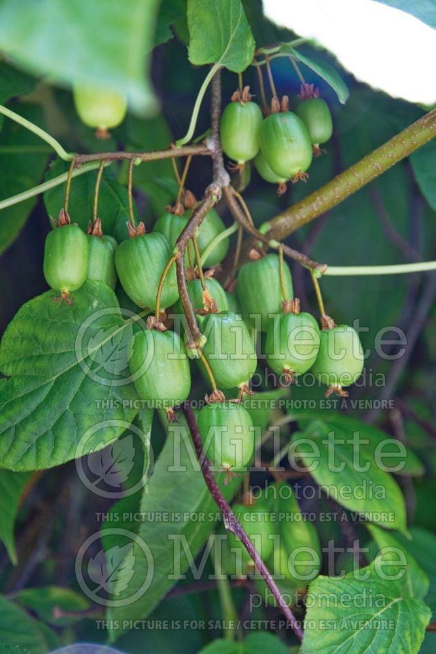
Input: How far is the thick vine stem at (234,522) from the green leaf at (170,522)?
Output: ~60 millimeters.
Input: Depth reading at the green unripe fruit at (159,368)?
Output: ~297 millimeters.
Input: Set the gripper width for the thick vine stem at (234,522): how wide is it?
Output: ~4 millimeters.
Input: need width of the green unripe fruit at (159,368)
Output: ~17 millimeters.
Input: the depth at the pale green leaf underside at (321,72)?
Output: ~321 millimeters.
